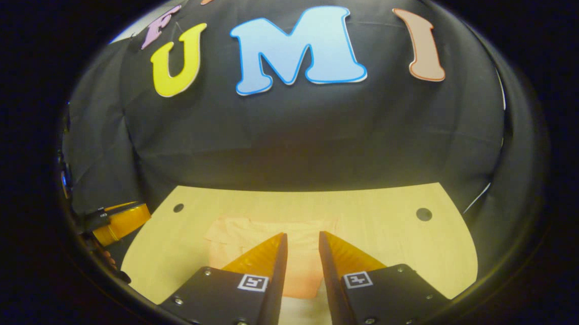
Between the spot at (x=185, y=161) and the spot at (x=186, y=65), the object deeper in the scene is the spot at (x=185, y=161).
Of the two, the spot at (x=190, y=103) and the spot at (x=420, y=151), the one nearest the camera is the spot at (x=420, y=151).
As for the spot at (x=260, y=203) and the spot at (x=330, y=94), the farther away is the spot at (x=260, y=203).
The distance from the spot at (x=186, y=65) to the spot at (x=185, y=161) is 444 millimetres.
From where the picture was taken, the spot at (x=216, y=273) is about 64 millimetres away.
